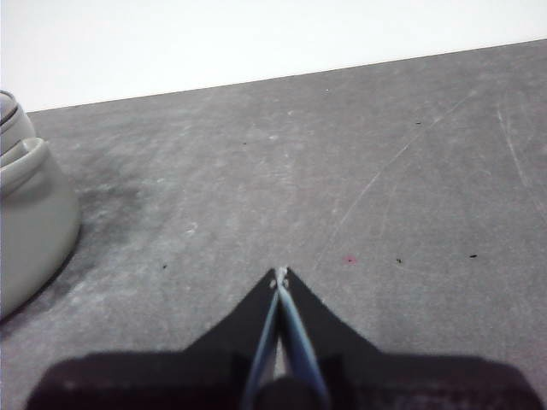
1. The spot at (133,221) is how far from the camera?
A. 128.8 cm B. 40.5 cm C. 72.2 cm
B.
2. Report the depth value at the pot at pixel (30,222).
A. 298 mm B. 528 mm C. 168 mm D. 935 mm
A.
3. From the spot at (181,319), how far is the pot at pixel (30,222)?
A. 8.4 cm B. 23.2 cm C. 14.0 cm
C.
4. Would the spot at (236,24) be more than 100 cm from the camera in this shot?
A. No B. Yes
A.
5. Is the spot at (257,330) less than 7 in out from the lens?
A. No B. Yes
B.
